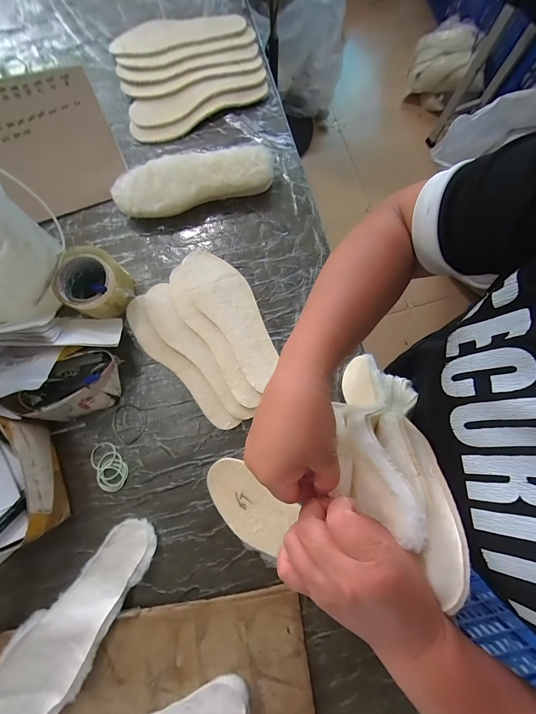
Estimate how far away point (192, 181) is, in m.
0.505
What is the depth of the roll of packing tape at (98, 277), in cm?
48.6
